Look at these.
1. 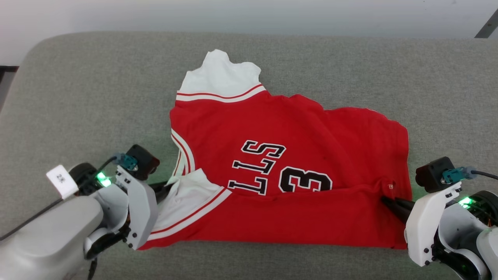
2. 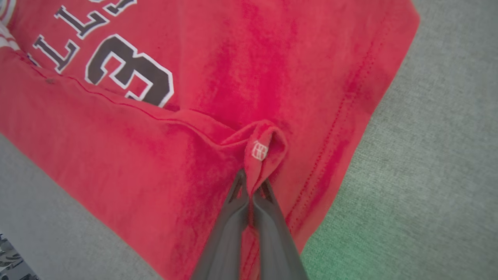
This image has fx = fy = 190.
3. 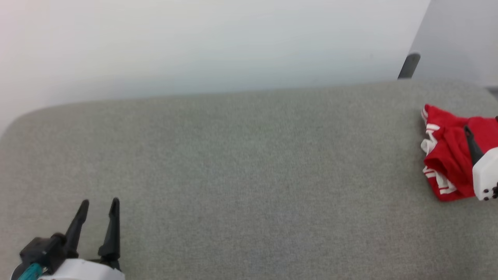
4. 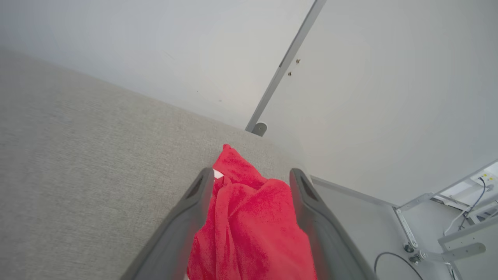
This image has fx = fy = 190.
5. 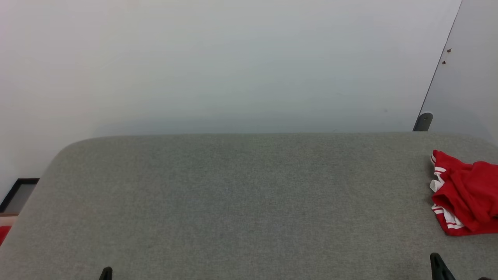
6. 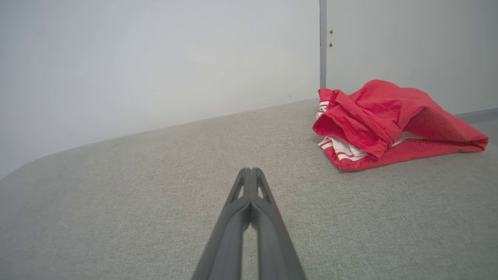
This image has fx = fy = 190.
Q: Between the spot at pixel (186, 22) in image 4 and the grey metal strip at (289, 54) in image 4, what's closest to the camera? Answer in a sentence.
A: That's the spot at pixel (186, 22) in image 4.
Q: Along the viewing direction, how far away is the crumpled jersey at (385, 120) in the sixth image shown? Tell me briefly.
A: 23 centimeters or so.
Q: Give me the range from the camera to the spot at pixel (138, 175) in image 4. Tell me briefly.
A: Depth: 23 centimeters.
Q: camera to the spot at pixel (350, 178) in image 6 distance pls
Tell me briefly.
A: About 23 centimeters.
